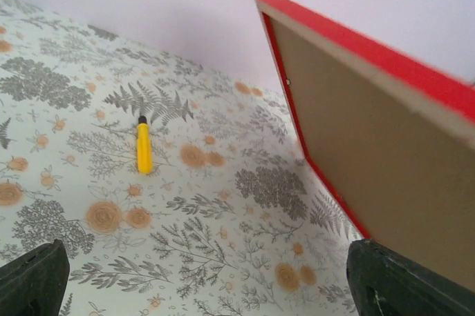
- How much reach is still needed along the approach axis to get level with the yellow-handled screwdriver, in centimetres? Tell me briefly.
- Looks like 30.8 centimeters.
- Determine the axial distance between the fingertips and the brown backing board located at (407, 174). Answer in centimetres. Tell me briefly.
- 16.0 centimeters forward.
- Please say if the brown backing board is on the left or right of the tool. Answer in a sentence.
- The answer is right.
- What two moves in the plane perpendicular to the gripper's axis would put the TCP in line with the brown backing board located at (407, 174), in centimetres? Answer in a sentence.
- You'd move 18.0 centimeters right and 6.0 centimeters down.
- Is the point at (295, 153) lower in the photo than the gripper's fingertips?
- No.
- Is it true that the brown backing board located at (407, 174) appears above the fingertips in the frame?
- Yes.
